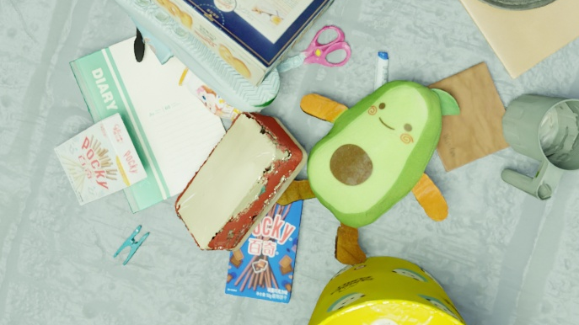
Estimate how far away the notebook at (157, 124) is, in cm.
99.1
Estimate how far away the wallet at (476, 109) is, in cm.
98.3
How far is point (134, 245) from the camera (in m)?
1.009
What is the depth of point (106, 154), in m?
0.949
